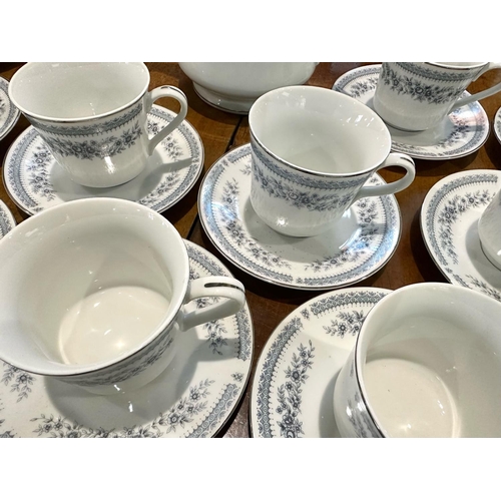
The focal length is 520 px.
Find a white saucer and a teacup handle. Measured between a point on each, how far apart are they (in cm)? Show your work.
White saucer: pixel (289, 253), depth ~ 32.6 cm
Teacup handle: pixel (176, 119), depth ~ 35.4 cm
Difference in the image plane ~ 11.7 cm
Depth difference = 35.4 - 32.6 = 2.8 cm
Straight-line distance = sqrt(difference in the image plane**2 + depth difference**2) = sqrt(11.7**2 + 2.8**2) = 12.0 cm
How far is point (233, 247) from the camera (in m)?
0.319
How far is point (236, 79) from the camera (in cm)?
37.8
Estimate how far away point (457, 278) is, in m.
0.316
